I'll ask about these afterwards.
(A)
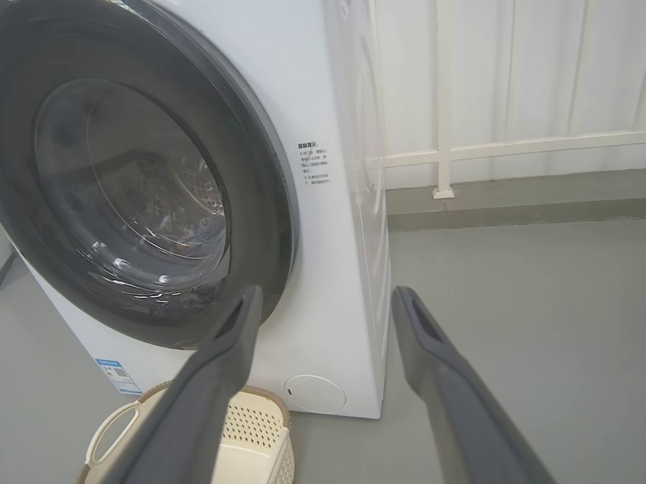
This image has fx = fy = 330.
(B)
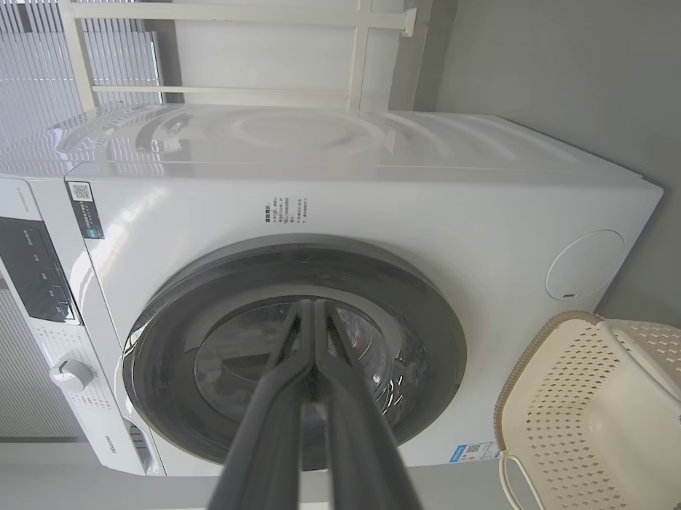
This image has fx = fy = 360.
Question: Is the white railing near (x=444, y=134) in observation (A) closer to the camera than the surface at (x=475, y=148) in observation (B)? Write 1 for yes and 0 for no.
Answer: 0

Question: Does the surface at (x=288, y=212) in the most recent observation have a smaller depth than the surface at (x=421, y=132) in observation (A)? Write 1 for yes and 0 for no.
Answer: 1

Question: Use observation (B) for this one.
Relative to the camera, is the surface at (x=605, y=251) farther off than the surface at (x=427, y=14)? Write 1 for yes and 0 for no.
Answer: 0

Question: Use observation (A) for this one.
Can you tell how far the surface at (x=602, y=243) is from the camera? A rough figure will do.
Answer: Roughly 38 in.

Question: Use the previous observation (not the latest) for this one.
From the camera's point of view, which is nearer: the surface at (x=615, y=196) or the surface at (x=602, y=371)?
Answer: The surface at (x=602, y=371).

